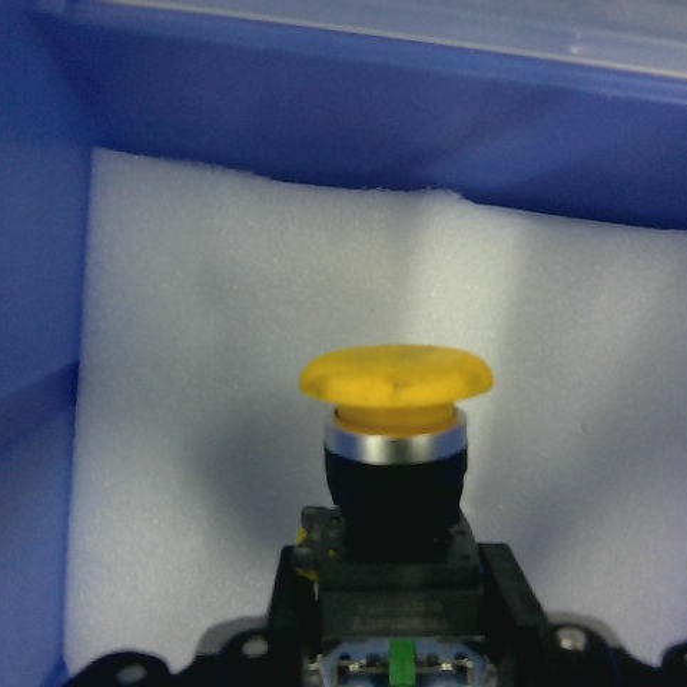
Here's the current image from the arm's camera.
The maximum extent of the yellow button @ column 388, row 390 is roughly 3.9 cm.
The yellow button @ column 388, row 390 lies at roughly 13.3 cm from the camera.
